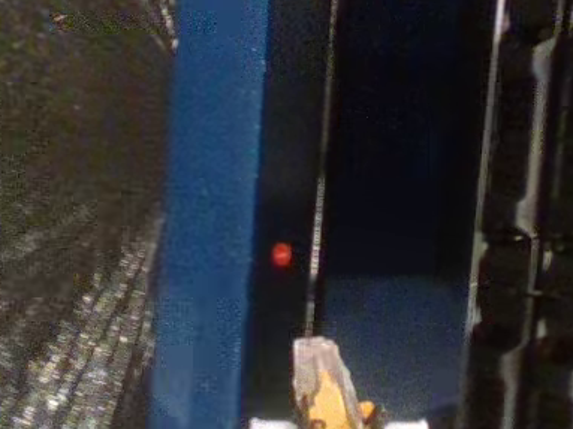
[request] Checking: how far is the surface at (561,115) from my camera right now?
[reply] Its depth is about 13in.
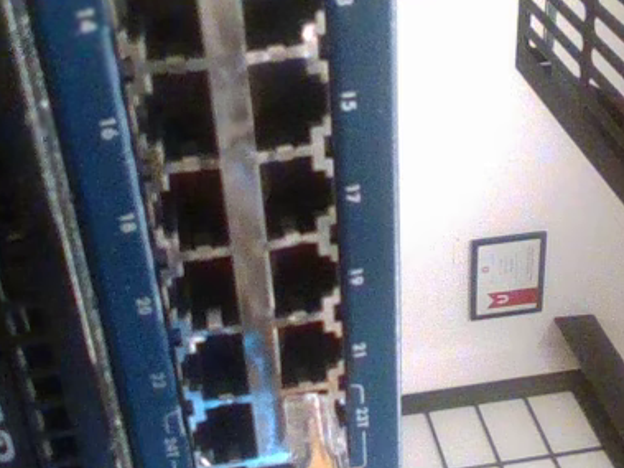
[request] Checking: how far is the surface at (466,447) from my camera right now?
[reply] Its depth is about 175in.
